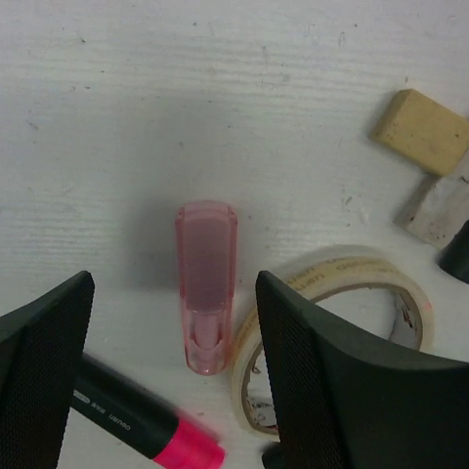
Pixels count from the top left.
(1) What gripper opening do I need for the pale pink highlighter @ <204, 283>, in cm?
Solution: 2.5 cm
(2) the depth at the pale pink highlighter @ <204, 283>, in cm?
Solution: Estimated at 16.7 cm.
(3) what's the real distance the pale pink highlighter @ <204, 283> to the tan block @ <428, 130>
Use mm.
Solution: Looks like 108 mm.
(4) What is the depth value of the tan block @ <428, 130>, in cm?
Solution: Roughly 14.7 cm.
